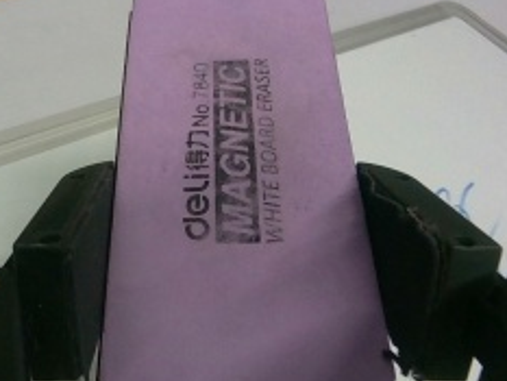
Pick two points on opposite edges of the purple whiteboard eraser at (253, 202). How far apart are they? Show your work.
True size ≈ 4.8 cm
Edge pixels: (114, 202), (360, 202)
Size in the image = 360 - 114 = 246 px
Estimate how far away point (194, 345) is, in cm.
8.1
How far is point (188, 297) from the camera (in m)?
0.085
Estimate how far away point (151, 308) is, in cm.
8.4
